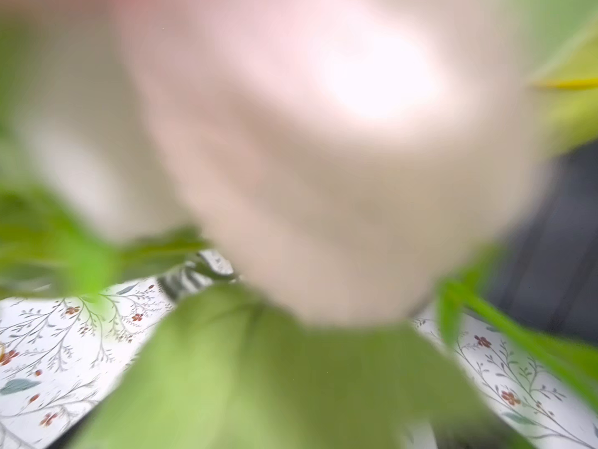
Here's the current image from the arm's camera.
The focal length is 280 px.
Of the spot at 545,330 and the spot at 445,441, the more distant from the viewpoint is the spot at 545,330.
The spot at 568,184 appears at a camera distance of 0.34 m.
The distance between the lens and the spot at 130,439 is 0.07 m.
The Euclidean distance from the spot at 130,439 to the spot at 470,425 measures 0.09 m.
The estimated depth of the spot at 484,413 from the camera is 0.08 m.
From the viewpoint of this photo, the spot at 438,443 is 0.09 m away.
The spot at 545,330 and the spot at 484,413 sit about 0.43 m from each other.
